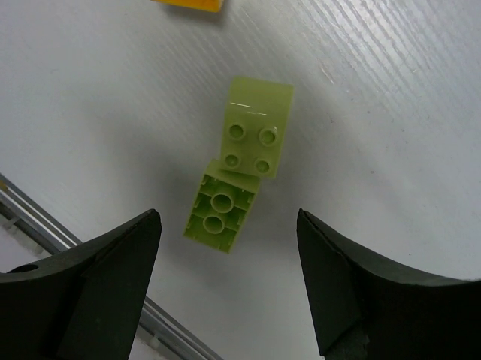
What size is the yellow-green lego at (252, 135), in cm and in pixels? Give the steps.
True size ≈ 4.9 cm
Edge pixels: (245, 173), (263, 80)
Size in the image = sqrt((263 - 245)^2 + (173 - 80)^2) = 95 px
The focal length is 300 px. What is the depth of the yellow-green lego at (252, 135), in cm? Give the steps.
Depth = focal length * true size / size in the image = 300 * 4.9 / 95 = 15.5 cm
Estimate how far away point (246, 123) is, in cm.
14.6
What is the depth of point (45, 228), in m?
0.236
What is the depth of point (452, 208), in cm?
17.0
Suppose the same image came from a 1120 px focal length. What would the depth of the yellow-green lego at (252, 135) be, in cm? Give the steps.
Depth = focal length * true size / size in the image = 1120 * 4.9 / 95 = 57.8 cm
